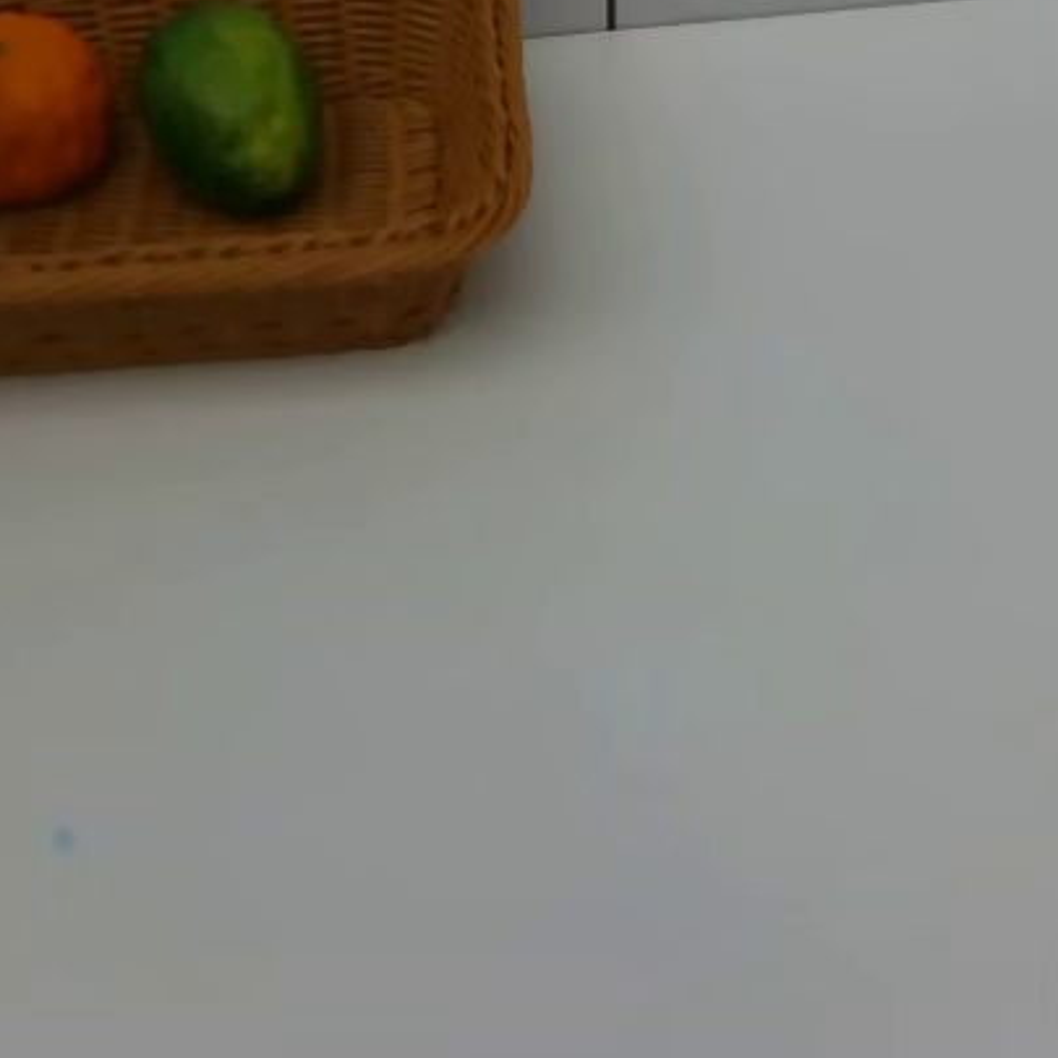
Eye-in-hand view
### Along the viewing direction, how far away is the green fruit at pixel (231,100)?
I'd estimate 55.6 centimeters.

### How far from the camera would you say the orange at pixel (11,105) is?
Roughly 56.9 centimeters from the viewpoint.

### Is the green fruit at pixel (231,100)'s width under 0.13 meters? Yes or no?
Yes

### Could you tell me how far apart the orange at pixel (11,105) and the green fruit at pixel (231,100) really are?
Best guess: 8.1 centimeters.

